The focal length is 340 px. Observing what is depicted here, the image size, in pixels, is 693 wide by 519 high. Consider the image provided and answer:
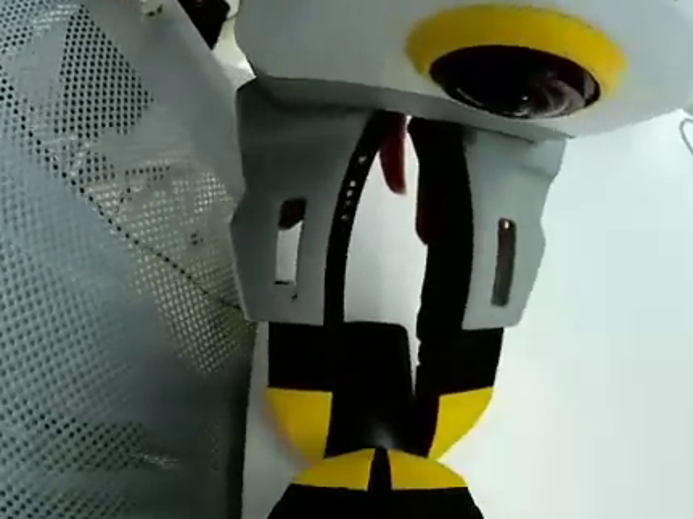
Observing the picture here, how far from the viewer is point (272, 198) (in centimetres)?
8.5

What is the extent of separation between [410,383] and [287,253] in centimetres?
9.5

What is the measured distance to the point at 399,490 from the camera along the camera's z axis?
0.243 feet

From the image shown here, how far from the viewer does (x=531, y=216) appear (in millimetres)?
88

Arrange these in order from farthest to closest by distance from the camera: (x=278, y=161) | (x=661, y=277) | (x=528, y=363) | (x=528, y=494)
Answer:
(x=661, y=277) > (x=528, y=363) > (x=528, y=494) > (x=278, y=161)

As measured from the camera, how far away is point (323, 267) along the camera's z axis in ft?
0.304

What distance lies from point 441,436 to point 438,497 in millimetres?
44

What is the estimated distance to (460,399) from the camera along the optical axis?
10.5cm

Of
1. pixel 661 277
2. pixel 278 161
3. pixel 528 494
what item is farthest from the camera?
pixel 661 277

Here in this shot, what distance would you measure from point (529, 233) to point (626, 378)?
0.490 ft

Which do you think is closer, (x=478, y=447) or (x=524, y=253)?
(x=524, y=253)

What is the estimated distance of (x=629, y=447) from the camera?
120 millimetres

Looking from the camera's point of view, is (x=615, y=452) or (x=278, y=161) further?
(x=615, y=452)

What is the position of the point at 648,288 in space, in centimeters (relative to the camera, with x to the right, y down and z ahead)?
(22.8, 1.7, 18.1)

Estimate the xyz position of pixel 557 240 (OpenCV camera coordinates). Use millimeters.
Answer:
(145, -16, 204)

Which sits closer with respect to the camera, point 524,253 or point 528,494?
point 524,253

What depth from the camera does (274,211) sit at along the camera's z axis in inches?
3.43

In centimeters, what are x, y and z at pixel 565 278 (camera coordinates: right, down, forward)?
(14.0, 1.0, 18.6)

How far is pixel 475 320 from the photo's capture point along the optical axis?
9.7 centimetres

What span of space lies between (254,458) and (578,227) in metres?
0.258

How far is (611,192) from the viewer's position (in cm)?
24.1

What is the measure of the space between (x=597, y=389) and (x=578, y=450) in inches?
1.54

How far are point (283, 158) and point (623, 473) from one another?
0.728ft
